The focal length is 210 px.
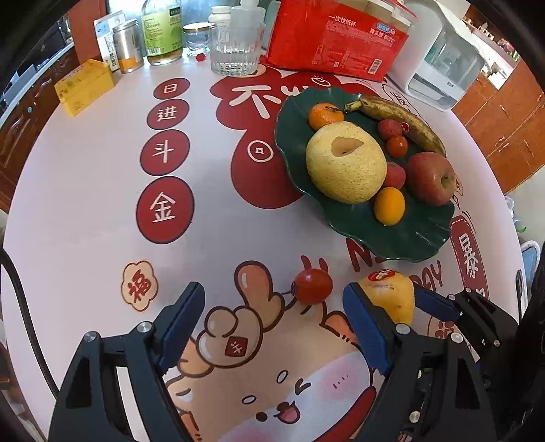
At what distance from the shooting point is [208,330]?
0.135 metres

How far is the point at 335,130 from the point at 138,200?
18.1 cm

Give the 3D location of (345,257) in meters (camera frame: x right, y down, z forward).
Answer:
(0.064, 0.024, 0.173)

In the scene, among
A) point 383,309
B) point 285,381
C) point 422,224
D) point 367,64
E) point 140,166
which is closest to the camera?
point 383,309

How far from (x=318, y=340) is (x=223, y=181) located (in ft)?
0.513

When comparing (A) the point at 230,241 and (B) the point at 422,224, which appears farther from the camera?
(B) the point at 422,224

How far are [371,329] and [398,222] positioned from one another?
15.1 cm

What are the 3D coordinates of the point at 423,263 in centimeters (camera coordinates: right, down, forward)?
(16.8, 3.7, 18.6)

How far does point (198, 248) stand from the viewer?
0.156 meters

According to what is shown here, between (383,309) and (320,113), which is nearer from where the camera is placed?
(383,309)

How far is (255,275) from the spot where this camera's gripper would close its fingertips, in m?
0.028

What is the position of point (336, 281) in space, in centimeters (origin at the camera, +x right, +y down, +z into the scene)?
(5.3, 4.2, 16.4)

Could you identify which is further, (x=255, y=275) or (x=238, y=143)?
(x=238, y=143)

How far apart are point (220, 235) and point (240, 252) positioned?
0.021 metres

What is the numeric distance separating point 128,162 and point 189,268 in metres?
0.135

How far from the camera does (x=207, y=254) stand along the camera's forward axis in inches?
6.13

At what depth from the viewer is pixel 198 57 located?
26.2 centimetres

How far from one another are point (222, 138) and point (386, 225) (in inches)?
7.31

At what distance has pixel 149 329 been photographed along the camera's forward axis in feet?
0.227

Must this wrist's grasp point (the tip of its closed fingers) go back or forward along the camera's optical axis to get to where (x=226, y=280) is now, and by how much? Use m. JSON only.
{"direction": "forward", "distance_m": 0.021}

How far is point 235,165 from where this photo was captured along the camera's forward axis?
0.189m

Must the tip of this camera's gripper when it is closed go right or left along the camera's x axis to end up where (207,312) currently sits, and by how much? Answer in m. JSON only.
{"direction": "left", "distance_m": 0.046}

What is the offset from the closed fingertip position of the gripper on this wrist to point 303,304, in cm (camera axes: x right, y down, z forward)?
(2.5, 2.2, 2.3)

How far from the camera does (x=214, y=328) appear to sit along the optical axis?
0.137 metres

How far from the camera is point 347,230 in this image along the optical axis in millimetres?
156

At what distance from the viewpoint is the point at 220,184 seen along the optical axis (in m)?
0.179

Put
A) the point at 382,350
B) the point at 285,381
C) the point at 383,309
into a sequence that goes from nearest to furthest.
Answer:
the point at 382,350, the point at 383,309, the point at 285,381
